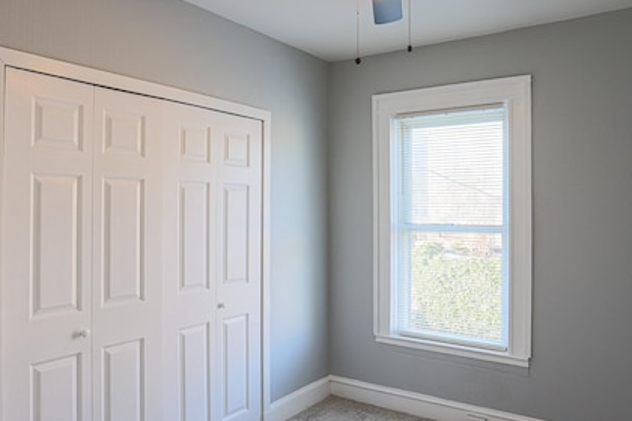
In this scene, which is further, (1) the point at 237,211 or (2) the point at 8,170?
(1) the point at 237,211

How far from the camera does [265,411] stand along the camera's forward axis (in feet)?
11.4

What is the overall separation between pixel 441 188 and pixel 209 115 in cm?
167

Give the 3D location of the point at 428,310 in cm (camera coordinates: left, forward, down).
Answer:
(-82, 371, 73)

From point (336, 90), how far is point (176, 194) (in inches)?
68.8

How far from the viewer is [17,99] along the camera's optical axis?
2.22m

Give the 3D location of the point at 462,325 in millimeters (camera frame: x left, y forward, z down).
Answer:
(-1026, 3545, 803)

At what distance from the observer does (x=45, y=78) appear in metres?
2.32

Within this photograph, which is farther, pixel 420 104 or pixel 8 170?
pixel 420 104

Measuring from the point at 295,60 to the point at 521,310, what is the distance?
7.70ft

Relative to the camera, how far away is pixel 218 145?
3167 millimetres

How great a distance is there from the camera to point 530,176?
324 centimetres

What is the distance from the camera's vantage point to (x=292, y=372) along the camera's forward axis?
3.76 m

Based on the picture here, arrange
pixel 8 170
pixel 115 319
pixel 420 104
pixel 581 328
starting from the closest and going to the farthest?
pixel 8 170 → pixel 115 319 → pixel 581 328 → pixel 420 104

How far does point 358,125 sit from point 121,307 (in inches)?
86.8

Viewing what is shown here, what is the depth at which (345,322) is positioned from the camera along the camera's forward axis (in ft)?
13.3

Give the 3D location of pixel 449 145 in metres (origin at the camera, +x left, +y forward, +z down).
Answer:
(-0.94, 3.60, -0.46)

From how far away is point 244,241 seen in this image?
3.37 meters

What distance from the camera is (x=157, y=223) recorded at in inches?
110

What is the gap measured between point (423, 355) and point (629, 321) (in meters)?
1.35

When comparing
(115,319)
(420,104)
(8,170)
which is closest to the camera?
(8,170)

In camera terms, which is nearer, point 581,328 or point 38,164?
point 38,164

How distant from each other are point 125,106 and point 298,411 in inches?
95.9
